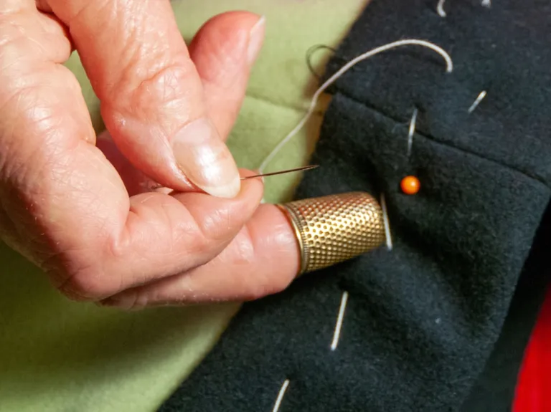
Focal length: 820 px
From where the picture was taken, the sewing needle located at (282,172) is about 0.19 meters away.
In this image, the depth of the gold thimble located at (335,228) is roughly 0.21 meters.
